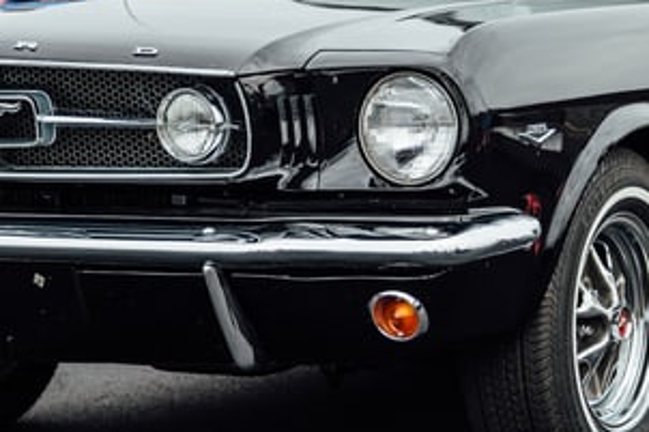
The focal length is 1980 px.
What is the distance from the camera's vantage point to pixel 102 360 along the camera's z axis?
3.89 m

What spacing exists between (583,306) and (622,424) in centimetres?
31

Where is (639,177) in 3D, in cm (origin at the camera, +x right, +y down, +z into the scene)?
(66, -8, 414)

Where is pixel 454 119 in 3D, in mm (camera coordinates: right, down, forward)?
(240, -178, 3655)

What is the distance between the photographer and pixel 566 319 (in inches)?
153

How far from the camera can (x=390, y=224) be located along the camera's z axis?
3.65 metres

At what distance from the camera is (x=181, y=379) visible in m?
5.70

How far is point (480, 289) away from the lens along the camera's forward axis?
3.64 metres

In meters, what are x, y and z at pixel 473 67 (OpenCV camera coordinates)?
(0.28, -0.28, 3.69)

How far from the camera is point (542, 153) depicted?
12.4ft

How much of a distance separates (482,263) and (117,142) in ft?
2.48

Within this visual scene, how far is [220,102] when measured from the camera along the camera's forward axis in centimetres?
373

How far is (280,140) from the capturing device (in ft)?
12.1

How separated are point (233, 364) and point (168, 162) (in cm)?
40

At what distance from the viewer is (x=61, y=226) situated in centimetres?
382

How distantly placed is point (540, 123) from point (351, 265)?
0.50 meters

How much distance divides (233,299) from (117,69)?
0.50m

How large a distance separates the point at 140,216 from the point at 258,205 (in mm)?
244
